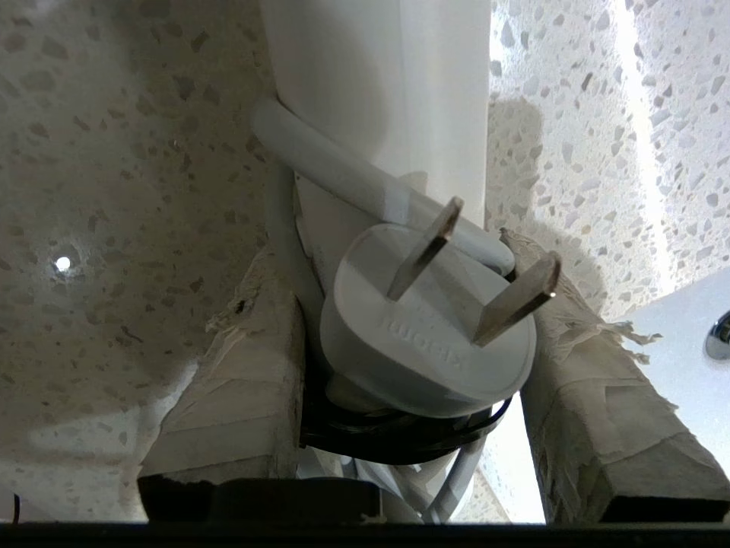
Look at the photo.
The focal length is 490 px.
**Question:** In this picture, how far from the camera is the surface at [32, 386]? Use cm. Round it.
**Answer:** 15 cm

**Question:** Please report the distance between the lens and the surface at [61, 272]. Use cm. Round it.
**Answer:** 13 cm

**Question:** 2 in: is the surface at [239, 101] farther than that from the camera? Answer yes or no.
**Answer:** yes

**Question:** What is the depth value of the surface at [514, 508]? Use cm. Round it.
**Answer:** 22 cm

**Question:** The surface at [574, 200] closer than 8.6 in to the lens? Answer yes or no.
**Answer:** yes

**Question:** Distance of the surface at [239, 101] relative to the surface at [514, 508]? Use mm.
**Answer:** 203 mm

